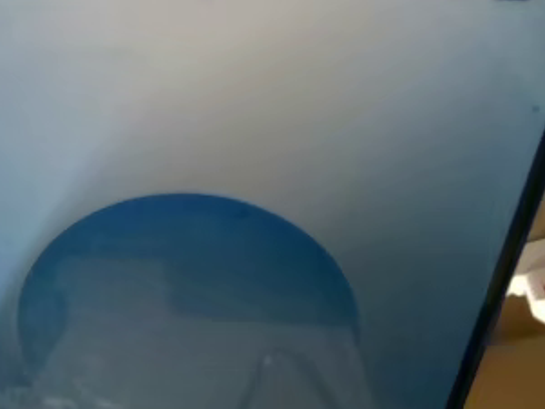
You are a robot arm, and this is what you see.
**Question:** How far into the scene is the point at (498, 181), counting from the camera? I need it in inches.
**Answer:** ~3 in

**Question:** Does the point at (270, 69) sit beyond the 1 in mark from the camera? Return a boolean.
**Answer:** True

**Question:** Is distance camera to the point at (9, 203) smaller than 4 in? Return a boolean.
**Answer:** True

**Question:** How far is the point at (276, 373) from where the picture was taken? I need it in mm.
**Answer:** ~77 mm

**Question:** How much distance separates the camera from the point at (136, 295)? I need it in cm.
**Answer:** ~7 cm

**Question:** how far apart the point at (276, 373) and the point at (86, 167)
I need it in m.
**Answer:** ~0.04 m

